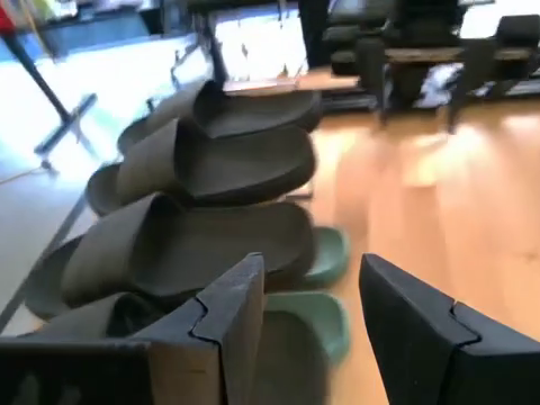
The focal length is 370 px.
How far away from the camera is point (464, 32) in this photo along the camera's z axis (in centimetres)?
32.4

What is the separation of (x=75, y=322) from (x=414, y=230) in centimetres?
39.1

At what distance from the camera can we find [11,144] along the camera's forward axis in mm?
2722

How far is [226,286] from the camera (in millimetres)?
81

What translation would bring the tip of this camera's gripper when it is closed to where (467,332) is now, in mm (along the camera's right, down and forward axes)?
(20, 2, -50)

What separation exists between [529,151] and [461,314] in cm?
58.2

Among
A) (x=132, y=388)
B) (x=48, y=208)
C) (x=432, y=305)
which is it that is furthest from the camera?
(x=48, y=208)

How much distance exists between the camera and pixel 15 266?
71.64 inches

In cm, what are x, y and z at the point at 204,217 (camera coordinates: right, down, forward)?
(-5.8, 1.3, 32.2)

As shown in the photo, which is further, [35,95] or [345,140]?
[35,95]

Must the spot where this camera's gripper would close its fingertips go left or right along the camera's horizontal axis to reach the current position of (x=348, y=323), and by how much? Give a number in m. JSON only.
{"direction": "right", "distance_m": 0.068}

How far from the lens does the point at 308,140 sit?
13.81 inches

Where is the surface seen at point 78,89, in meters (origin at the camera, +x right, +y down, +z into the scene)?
(-1.601, -0.944, 3.072)

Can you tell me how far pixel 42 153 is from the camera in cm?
254.6

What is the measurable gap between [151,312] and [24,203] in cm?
236.7

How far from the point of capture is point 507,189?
0.48m

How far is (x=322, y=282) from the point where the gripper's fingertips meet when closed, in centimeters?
32.3

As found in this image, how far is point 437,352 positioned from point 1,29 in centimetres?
251.0

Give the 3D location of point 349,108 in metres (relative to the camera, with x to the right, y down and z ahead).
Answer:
(0.149, -0.176, 0.678)

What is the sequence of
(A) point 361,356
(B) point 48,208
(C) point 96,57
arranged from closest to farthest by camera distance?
(A) point 361,356, (B) point 48,208, (C) point 96,57

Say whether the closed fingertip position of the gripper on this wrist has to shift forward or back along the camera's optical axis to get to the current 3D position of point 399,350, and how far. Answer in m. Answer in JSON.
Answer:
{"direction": "back", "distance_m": 0.033}

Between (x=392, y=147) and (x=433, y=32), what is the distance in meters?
0.27

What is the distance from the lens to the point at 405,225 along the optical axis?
1.552 feet

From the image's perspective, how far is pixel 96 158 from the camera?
2380 millimetres

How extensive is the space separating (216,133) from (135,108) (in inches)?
97.76

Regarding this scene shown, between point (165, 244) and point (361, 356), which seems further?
point (361, 356)

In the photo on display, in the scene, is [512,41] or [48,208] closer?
[512,41]
